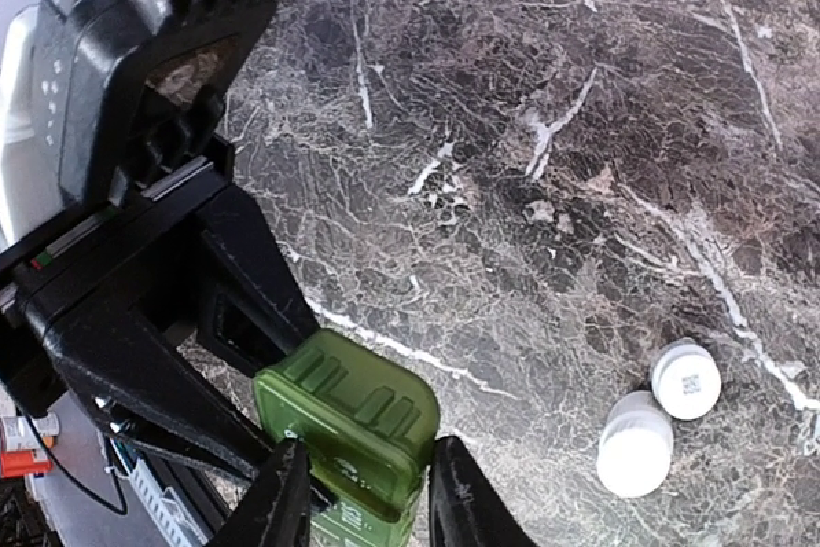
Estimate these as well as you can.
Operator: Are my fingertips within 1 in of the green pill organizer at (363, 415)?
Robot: Yep
